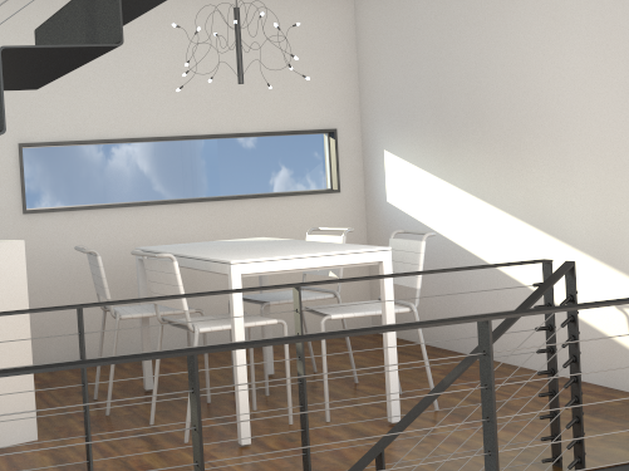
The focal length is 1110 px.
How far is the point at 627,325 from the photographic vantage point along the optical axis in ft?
16.5

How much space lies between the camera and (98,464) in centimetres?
417

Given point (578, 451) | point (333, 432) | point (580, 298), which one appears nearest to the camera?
point (578, 451)

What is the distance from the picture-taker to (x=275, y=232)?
6.96 m

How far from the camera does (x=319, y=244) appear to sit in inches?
197

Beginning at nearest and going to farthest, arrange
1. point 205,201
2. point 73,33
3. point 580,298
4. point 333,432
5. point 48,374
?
point 73,33, point 333,432, point 580,298, point 48,374, point 205,201

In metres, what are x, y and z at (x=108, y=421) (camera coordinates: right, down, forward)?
(-0.92, 0.83, 4.92)

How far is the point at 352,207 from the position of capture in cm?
718

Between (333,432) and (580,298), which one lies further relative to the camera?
(580,298)

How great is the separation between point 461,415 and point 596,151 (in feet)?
4.46

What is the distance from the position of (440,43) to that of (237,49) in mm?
1580

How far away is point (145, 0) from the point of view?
8.78ft

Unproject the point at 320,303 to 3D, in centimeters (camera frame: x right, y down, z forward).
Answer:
(4, 43, 710)

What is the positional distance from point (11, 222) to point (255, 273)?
2431mm

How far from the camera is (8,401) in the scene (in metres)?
4.53

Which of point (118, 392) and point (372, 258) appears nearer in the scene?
point (372, 258)

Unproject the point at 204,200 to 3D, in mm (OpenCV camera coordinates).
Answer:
(-675, -215, 6752)

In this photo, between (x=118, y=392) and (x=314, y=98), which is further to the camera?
(x=314, y=98)

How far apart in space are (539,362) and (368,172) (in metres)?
1.97

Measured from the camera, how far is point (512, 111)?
5.67 m

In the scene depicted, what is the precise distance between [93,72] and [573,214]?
9.45ft

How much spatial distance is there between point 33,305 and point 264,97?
191 centimetres

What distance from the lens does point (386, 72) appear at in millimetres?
6832
